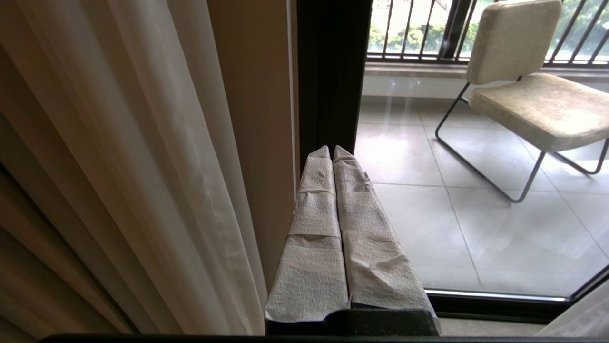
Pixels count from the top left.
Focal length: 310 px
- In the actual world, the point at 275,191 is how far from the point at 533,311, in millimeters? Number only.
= 1157
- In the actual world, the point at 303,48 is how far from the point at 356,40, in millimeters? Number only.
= 104
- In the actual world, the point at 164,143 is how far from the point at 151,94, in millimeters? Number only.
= 64
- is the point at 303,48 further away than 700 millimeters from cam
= No.
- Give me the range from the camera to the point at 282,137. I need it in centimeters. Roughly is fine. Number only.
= 53
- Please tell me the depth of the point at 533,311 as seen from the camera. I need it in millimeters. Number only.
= 1157
